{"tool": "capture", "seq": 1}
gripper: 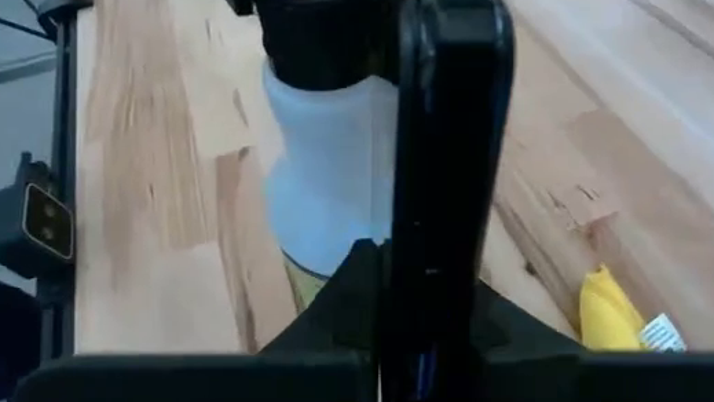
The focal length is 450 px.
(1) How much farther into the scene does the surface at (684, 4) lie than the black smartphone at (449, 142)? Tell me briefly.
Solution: 35.1cm farther.
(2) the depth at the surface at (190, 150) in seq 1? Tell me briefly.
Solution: 35.2cm.
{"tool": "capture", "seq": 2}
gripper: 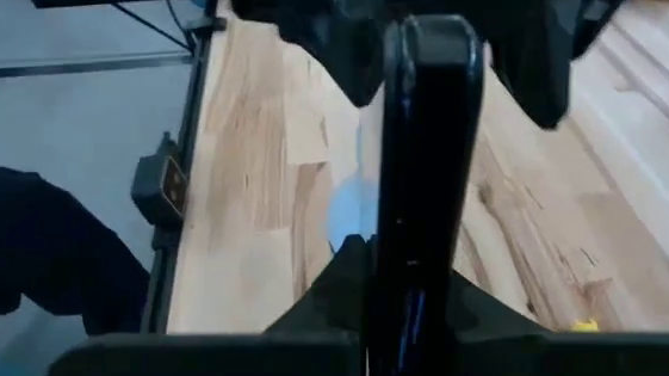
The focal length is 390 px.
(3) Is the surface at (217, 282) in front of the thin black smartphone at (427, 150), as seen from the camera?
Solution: no
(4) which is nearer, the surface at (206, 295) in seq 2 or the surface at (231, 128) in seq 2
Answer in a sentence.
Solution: The surface at (206, 295) in seq 2 is nearer.
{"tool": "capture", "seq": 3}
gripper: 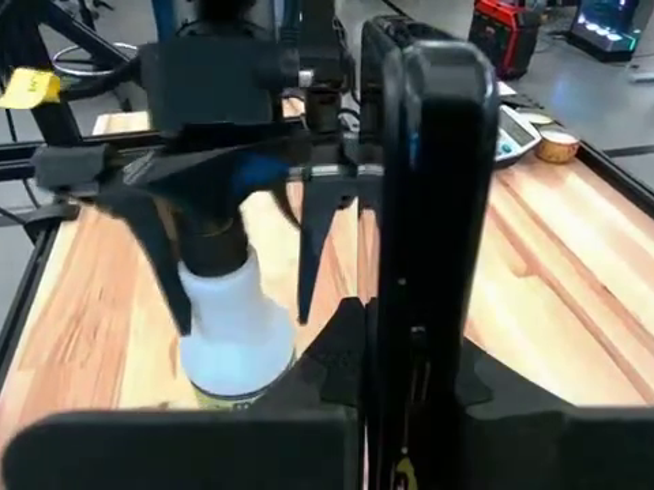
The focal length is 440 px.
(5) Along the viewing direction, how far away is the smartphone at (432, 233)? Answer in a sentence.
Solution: That's 5.5cm.
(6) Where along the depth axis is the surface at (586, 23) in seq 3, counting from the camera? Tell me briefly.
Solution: Somewhere near 303.5cm.
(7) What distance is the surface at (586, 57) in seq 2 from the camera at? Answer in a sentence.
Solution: Its depth is about 48.4cm.
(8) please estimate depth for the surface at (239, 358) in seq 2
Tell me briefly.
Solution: 3.5cm from the camera.
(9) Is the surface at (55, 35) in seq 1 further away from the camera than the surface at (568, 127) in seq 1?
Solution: yes
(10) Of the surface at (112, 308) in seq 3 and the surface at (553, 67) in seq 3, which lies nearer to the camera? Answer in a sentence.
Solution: The nearer one is the surface at (112, 308) in seq 3.
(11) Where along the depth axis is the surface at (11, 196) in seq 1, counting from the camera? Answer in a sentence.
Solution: I'd estimate 27.3cm.
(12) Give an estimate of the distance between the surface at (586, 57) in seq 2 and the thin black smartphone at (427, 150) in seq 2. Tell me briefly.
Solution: Just about 55.8cm.
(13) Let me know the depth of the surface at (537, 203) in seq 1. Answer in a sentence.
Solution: That's 30.2cm.
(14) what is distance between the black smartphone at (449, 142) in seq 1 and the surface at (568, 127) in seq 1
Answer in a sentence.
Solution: They're about 32.4cm apart.
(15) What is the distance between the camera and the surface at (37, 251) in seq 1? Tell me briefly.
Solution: Close to 27.1cm.
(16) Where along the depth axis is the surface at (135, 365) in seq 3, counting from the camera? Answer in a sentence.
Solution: The depth is 38.7cm.
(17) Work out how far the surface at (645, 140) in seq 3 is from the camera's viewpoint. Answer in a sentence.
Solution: Its depth is about 213.5cm.
